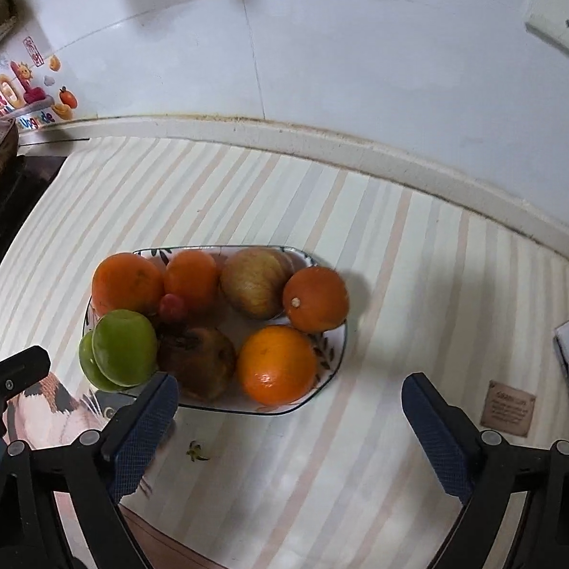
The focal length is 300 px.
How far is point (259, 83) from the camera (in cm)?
29.2
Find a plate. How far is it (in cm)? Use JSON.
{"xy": [329, 345], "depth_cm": 25.5}
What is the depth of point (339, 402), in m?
0.25
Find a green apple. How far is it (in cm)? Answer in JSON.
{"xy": [124, 343], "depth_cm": 19.1}
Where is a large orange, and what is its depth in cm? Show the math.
Location: (276, 360)
Edge pixels: (263, 327), (288, 403)
Apparent size = √((288 - 263)² + (403 - 327)²) = 80 px
True size ≈ 6.1 cm
Depth = focal length × true size / apparent size = 300 × 6.1 / 80 = 22.9 cm
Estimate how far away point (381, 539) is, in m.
0.20
